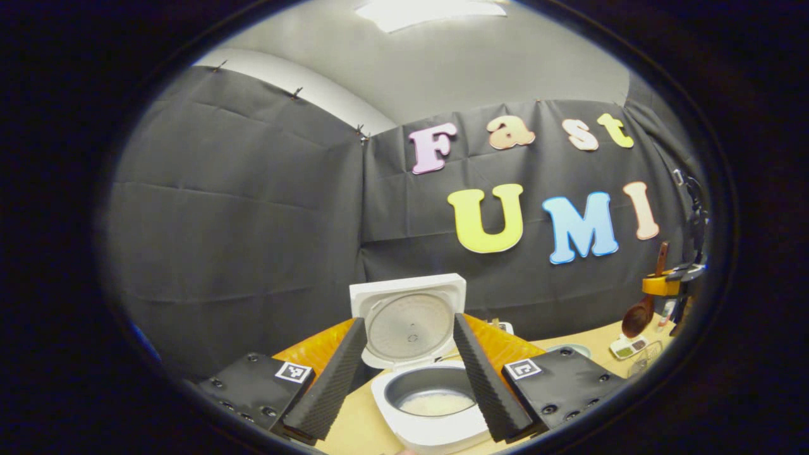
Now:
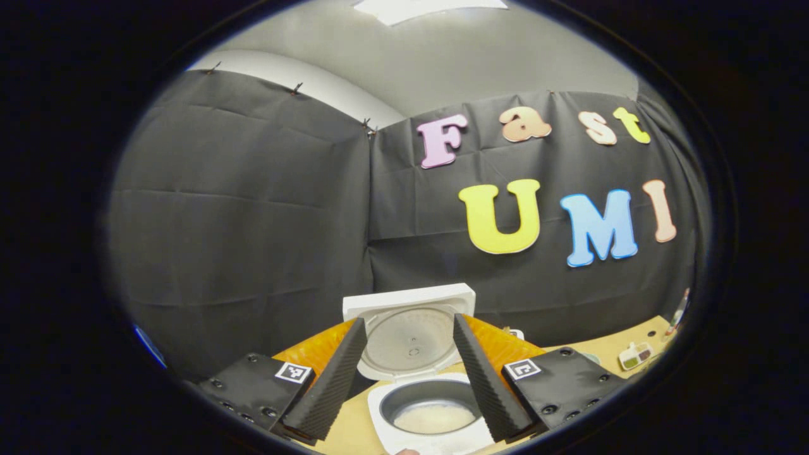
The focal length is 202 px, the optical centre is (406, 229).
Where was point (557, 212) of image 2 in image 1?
[539, 213]
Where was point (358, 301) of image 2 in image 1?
[362, 288]
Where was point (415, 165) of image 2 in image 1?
[406, 170]
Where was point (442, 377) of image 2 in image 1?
[441, 364]
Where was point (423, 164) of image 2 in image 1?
[414, 170]
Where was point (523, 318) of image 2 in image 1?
[510, 312]
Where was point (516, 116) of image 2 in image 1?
[502, 125]
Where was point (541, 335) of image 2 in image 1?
[530, 328]
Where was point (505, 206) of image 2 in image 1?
[491, 209]
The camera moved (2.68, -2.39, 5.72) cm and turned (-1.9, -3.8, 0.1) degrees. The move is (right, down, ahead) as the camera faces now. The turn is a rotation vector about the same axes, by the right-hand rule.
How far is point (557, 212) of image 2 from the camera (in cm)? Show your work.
Match in image 1: (539, 213)
Lens distortion: too large to triangulate
Depth by eye ≈ 63.5 cm
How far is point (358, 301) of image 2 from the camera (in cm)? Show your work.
Match in image 1: (362, 288)
Lens distortion: too large to triangulate
Depth by eye ≈ 32.3 cm
